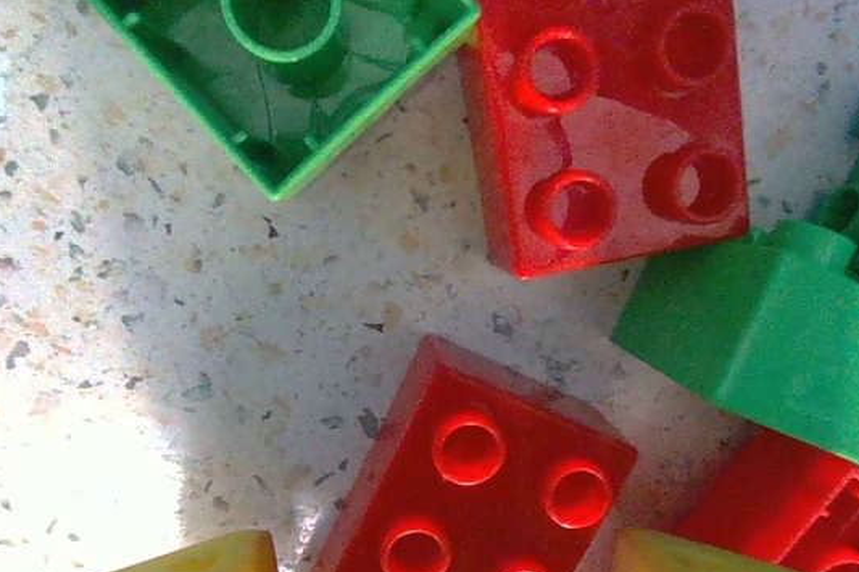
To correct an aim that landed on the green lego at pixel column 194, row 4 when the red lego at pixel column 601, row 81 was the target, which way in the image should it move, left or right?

right

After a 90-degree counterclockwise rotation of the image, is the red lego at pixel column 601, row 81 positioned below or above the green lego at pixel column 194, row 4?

above

